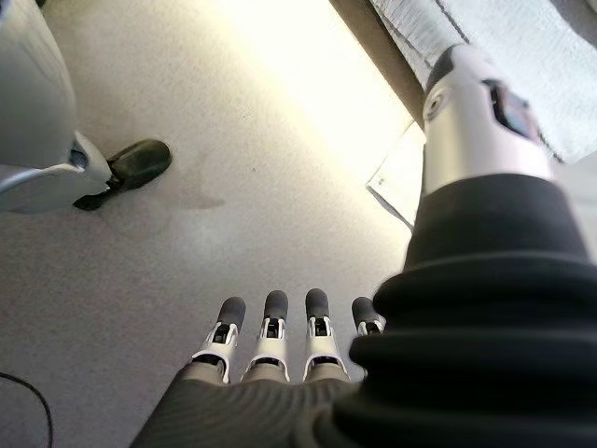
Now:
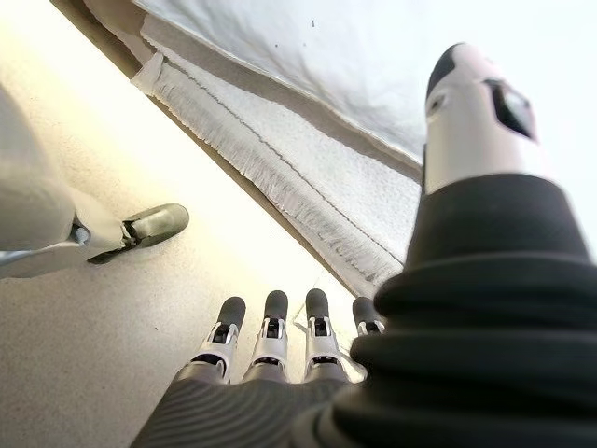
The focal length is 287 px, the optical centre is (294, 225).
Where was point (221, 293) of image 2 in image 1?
[308, 145]
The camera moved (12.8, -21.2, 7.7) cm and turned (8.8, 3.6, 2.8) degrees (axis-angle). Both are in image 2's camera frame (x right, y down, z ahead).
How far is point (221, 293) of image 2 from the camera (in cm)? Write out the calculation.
Match in image 1: (308, 145)
Lens distortion: small
Without the rotation = (308, 145) rotated by (-8.8, -3.6, -2.8) degrees = (287, 191)
Parallax in y = 191 - 293 = -102 px
Pixels from centre = 191 - 225 = -34 px
Depth = (focal length * move down - pixels from centre * move ahead) / parallax = (287 * (-21.2) - (-34) * 7.7) / (-102) = (-6084.4 - (-261.8)) / (-102) = -5822.6 / (-102) = 57.1 cm
